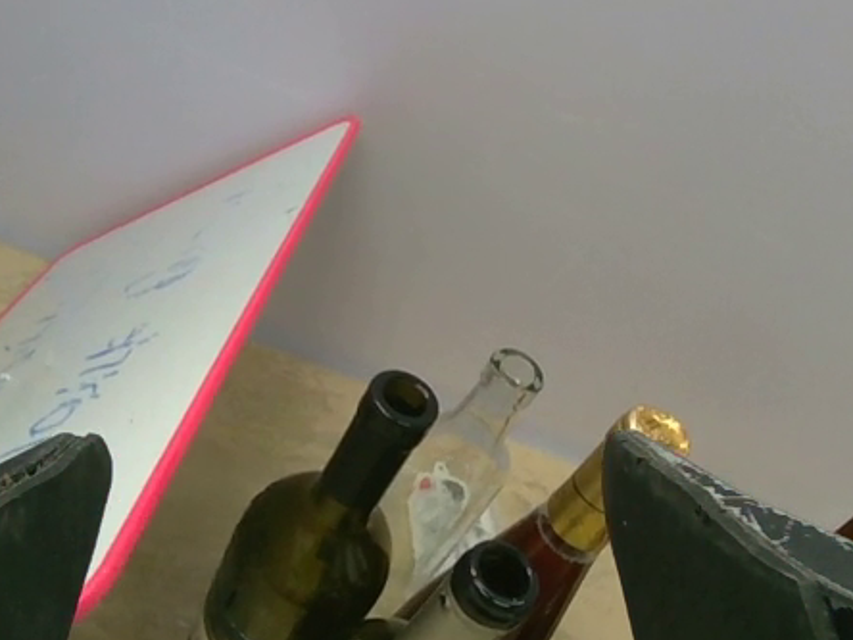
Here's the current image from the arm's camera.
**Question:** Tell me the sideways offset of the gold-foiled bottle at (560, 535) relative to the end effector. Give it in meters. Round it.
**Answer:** For the gold-foiled bottle at (560, 535): 0.08 m to the right.

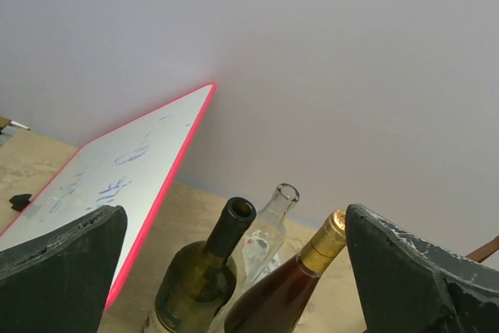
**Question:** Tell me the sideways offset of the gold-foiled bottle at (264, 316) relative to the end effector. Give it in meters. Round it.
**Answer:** For the gold-foiled bottle at (264, 316): 0.02 m to the right.

